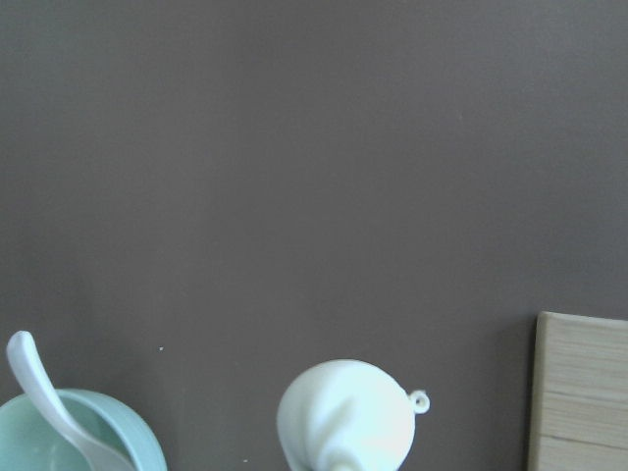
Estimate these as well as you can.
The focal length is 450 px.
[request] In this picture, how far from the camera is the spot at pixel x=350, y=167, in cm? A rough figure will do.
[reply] Around 29 cm.
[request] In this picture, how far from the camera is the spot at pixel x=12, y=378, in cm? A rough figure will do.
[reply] Around 34 cm.
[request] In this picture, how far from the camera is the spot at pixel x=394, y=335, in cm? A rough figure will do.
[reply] Around 28 cm.
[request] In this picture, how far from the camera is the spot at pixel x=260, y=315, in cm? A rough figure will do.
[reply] Around 30 cm.
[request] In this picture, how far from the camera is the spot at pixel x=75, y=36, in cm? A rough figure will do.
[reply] Around 36 cm.
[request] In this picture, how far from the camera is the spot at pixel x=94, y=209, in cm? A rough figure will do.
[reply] Around 34 cm.
